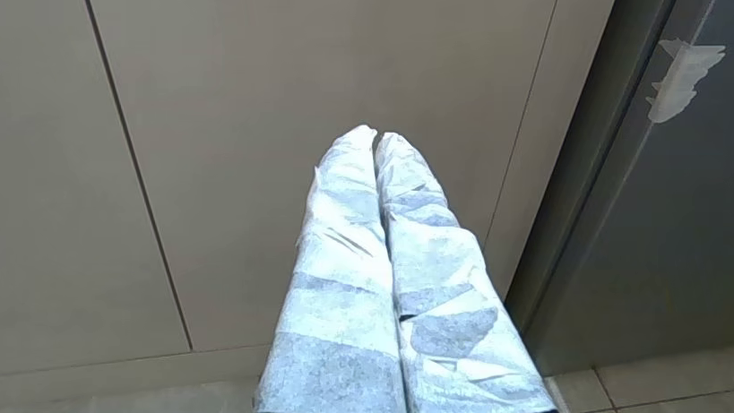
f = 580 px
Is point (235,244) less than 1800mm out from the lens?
yes
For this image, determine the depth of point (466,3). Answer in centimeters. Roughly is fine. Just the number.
60
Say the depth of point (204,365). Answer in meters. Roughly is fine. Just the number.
1.02
